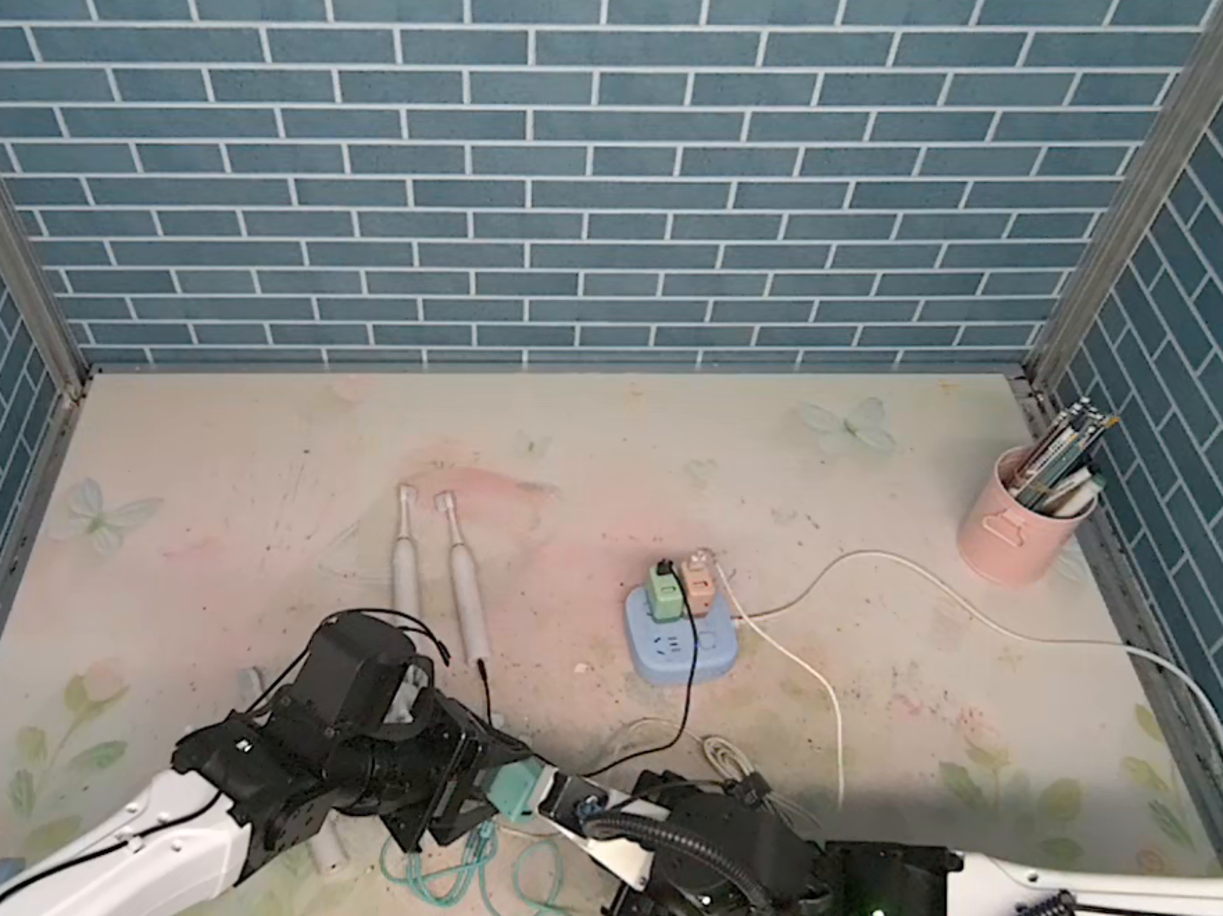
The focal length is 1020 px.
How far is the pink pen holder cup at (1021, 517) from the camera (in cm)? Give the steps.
Physical size ≈ 13.2 cm
Edge pixels: (985, 574), (1057, 460)
Apparent size = √((1057 - 985)² + (574 - 460)²) = 135 px
Depth = focal length × physical size / apparent size = 1020 × 13.2 / 135 = 99.7 cm
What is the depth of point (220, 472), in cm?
113.8
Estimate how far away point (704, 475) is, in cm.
114.3
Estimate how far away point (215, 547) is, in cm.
106.9
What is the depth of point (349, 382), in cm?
122.6
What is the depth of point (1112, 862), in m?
0.89
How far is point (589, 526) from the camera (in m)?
1.09
